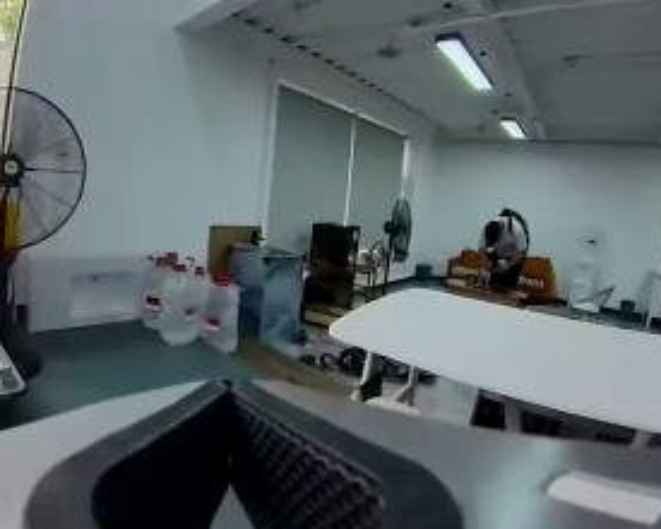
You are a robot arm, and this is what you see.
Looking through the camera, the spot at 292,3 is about 2.59 m away.
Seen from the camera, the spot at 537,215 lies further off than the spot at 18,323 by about 4.45 m.
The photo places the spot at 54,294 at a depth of 1.97 m.
